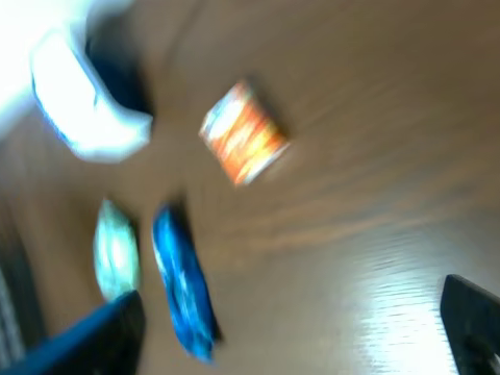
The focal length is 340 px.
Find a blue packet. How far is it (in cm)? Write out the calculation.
Location: (188, 296)
Opposite edges: (166, 290), (204, 280)
Size in pixels = sqrt((204 - 166)^2 + (290 - 280)^2) = 39 px
Real size ≈ 4.9 cm
Depth = focal length * real size / size in pixels = 340 * 4.9 / 39 = 42.7 cm
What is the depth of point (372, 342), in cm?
32.0
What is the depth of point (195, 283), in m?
0.412
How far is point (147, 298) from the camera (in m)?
0.484
